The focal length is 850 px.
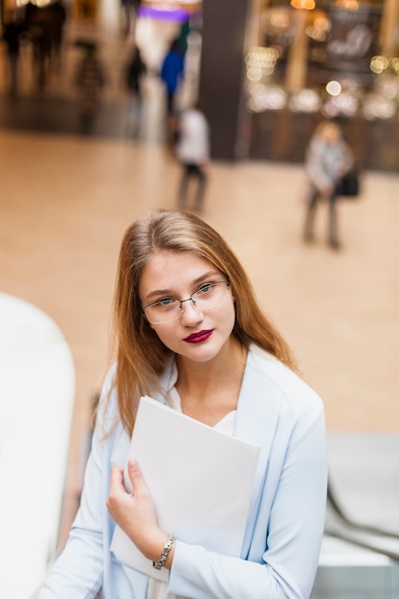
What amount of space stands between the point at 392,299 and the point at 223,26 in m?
6.68

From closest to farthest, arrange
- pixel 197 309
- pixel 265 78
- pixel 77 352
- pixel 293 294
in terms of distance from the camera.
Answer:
pixel 197 309 < pixel 77 352 < pixel 293 294 < pixel 265 78

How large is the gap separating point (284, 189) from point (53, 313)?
6242 mm

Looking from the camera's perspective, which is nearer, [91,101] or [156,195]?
[156,195]

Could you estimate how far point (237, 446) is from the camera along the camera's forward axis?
1.68 m

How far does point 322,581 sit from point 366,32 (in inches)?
500

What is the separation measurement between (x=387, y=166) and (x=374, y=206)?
2368 mm

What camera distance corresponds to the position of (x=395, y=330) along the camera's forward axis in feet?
25.5

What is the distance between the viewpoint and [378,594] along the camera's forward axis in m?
3.39

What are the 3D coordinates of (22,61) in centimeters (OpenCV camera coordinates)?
(-348, -467, 1670)

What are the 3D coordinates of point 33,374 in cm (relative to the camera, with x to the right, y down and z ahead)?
(-43, 19, 220)

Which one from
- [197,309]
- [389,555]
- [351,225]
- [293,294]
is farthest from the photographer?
[351,225]

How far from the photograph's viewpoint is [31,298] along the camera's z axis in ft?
25.5

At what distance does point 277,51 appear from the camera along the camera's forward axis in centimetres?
1438

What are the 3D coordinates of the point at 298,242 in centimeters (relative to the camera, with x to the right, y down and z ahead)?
(118, -68, 1014)

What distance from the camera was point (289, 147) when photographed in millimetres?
14352

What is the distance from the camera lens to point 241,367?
1.86 metres

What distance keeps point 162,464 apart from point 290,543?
0.31 meters

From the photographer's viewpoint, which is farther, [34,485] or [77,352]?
[77,352]

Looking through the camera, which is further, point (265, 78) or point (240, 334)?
point (265, 78)

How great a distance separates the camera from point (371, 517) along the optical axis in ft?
14.7

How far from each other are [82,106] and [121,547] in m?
14.6

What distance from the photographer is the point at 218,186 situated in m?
12.7
